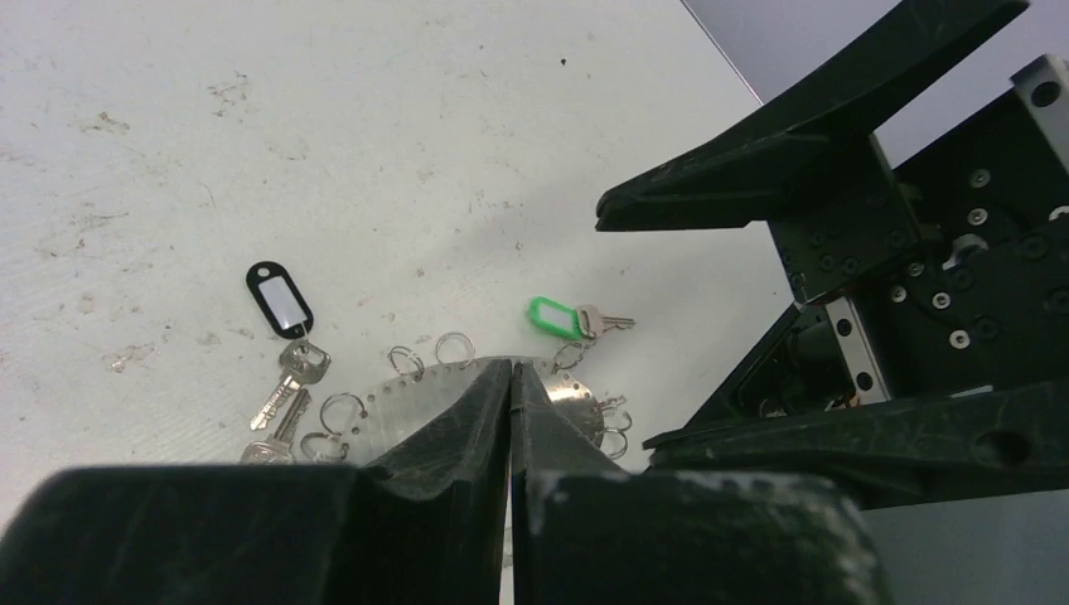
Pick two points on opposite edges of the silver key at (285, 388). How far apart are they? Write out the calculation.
Physical size ≈ 5.0 cm
Edges: (259, 428), (314, 346)
Apparent size = sqrt((314 - 259)^2 + (428 - 346)^2) = 99 px
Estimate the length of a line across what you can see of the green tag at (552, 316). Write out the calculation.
Physical size ≈ 4.0 cm
Edges: (528, 307), (579, 328)
Apparent size = sqrt((579 - 528)^2 + (328 - 307)^2) = 55 px
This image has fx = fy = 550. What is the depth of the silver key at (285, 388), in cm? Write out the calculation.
Distance from the camera = focal length * physical size / apparent size = 550 * 5.0 / 99 = 27.8 cm
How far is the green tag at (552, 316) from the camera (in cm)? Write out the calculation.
Distance from the camera = focal length * physical size / apparent size = 550 * 4.0 / 55 = 40.0 cm
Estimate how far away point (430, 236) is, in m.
0.361
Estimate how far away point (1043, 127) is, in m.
0.139
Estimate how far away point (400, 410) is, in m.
0.303
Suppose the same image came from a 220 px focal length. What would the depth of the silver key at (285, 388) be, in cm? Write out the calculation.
Distance from the camera = focal length * physical size / apparent size = 220 * 5.0 / 99 = 11.1 cm
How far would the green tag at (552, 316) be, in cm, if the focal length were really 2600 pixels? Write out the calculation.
Distance from the camera = focal length * physical size / apparent size = 2600 * 4.0 / 55 = 189.1 cm
